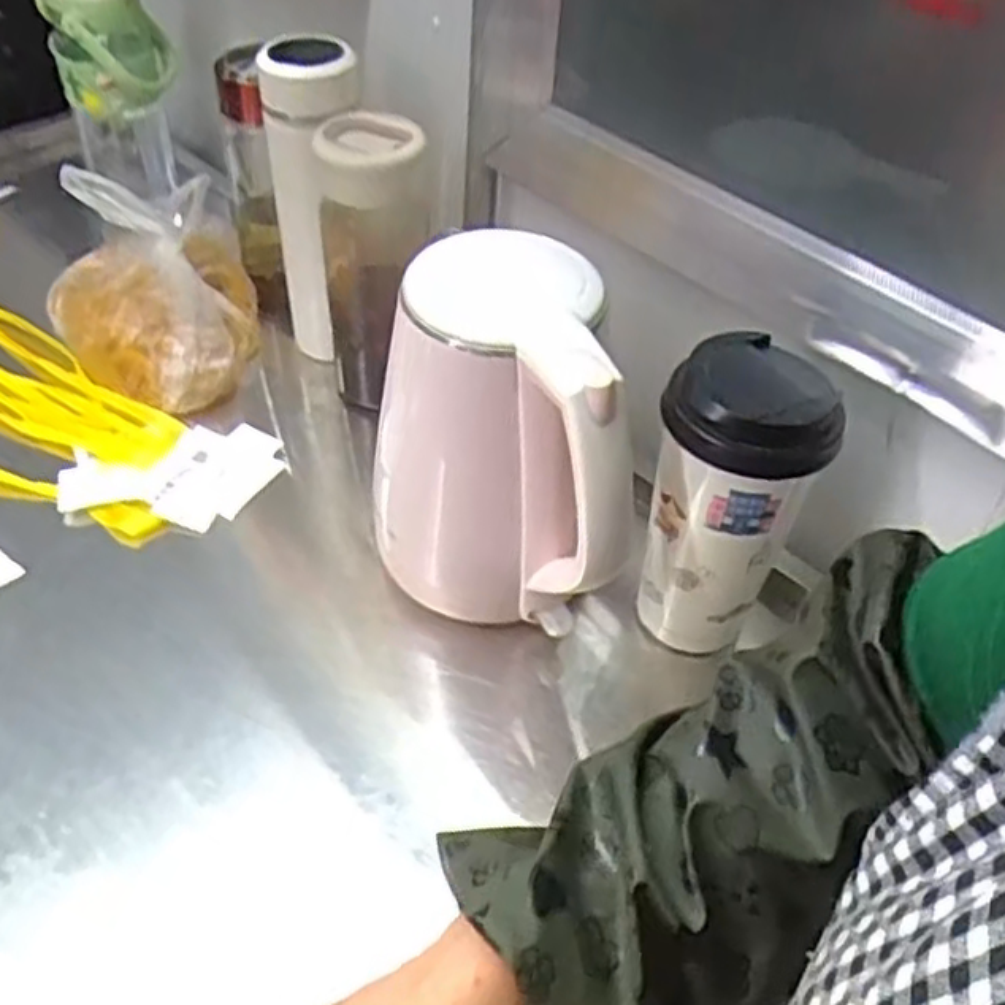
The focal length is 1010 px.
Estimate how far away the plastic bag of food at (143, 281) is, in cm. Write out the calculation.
Edges: (190, 180), (188, 416)
Actual span ~ 18.3 cm
Span in the image = sqrt((190 - 188)**2 + (416 - 180)**2) = 236 px
Distance from the camera = focal length * actual span / span in the image = 1010 * 18.3 / 236 = 78.3 cm
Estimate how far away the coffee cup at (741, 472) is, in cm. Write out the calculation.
Edges: (795, 353), (643, 629)
Actual span ~ 17.6 cm
Span in the image = sqrt((795 - 643)**2 + (629 - 353)**2) = 315 px
Distance from the camera = focal length * actual span / span in the image = 1010 * 17.6 / 315 = 56.4 cm
